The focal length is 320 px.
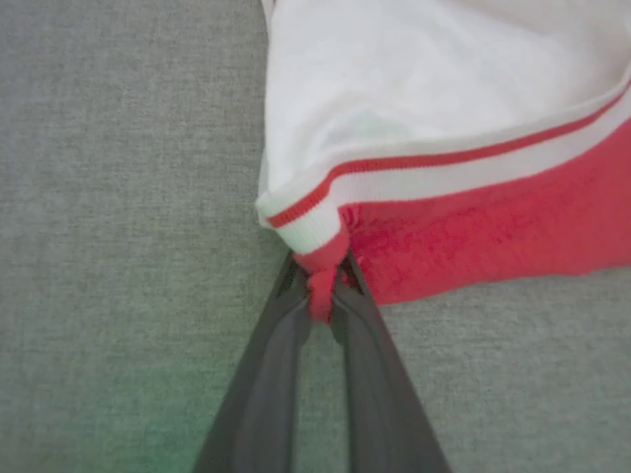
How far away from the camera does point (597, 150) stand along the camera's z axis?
4.17 inches

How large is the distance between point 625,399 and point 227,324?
0.406 ft

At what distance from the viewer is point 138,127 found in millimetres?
105

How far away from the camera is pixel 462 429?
0.093 metres

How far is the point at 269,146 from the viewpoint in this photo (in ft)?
0.310

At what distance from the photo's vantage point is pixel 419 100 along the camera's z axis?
10.4cm

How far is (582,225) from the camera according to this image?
10.2 centimetres

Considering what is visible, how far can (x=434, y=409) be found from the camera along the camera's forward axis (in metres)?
0.093

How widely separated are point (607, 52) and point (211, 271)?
0.157 metres

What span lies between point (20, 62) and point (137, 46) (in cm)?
4.5

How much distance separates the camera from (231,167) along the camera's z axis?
0.103 metres

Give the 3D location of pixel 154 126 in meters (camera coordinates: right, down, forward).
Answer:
(-0.055, -0.038, 0.105)

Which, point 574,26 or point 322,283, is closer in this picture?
point 322,283

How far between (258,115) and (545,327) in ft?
0.374

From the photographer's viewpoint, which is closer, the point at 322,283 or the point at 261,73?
the point at 322,283

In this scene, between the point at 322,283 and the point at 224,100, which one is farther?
the point at 224,100

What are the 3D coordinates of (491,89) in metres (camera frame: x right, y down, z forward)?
(0.059, -0.050, 0.106)

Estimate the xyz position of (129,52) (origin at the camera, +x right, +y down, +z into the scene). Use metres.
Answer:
(-0.068, -0.068, 0.111)

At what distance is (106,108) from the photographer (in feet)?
0.348

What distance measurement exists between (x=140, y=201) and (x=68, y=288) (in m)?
0.034

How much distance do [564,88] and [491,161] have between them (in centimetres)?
4.1
